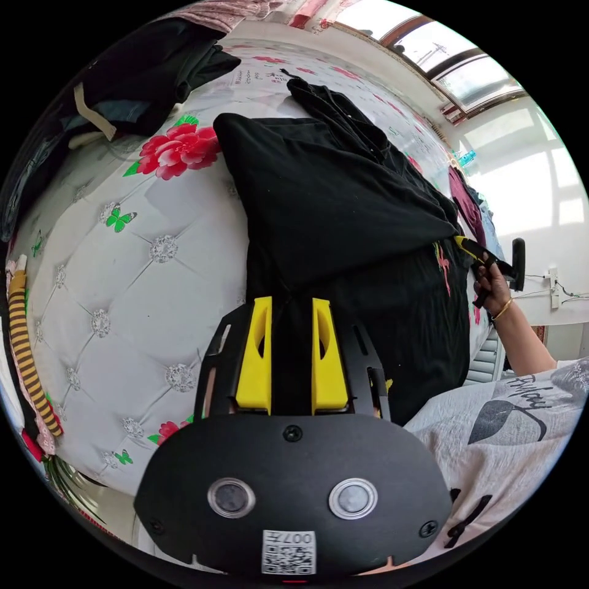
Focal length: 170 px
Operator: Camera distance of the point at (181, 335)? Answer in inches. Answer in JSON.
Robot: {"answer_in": 5.7}
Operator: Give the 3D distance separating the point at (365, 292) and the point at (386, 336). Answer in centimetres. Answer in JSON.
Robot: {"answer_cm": 7.1}
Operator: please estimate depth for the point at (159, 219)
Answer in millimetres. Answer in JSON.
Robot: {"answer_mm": 141}
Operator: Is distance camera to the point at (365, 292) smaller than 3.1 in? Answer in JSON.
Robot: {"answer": false}
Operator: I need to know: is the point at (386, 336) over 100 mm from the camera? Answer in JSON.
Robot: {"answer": true}
